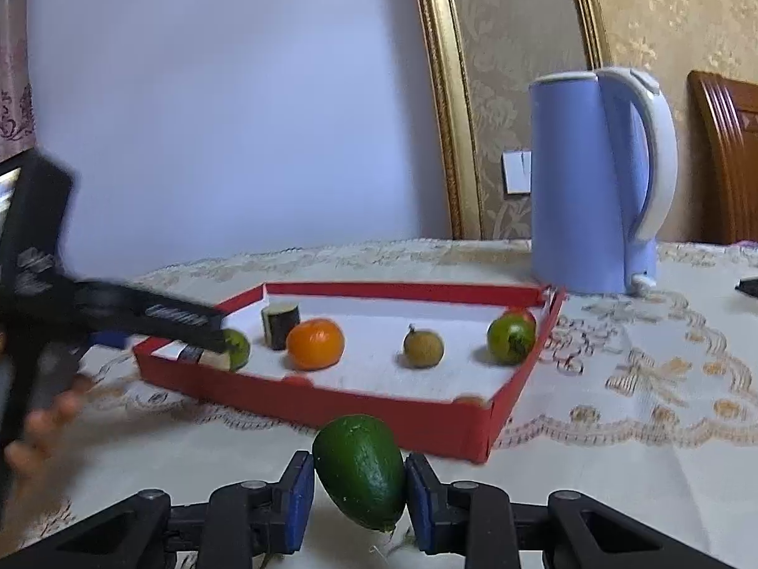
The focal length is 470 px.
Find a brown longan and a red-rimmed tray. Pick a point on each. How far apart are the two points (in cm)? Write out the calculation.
Brown longan: pixel (423, 346), depth: about 32.5 cm
Red-rimmed tray: pixel (407, 420), depth: about 23.3 cm
Gap in the image plane: about 4.3 cm
Depth gap = 32.5 - 23.3 = 9.2 cm
Straight-line distance = sqrt(gap in the image plane^2 + depth gap^2) = sqrt(4.3^2 + 9.2^2) = 10.2 cm
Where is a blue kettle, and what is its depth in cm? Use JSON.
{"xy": [597, 179], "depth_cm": 38.9}
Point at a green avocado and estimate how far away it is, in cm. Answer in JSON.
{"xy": [361, 468], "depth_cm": 13.0}
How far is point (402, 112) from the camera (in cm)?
98.5
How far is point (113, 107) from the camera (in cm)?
108.0
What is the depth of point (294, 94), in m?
1.009
